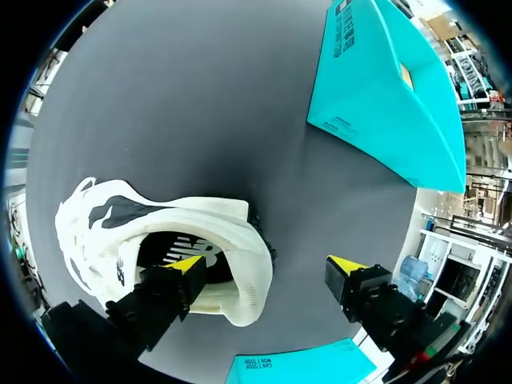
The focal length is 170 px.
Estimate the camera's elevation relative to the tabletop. 7.3 inches
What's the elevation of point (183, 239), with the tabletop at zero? 1.4 inches
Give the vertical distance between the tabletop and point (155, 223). 3.2 inches
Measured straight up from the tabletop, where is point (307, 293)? 0.0 inches
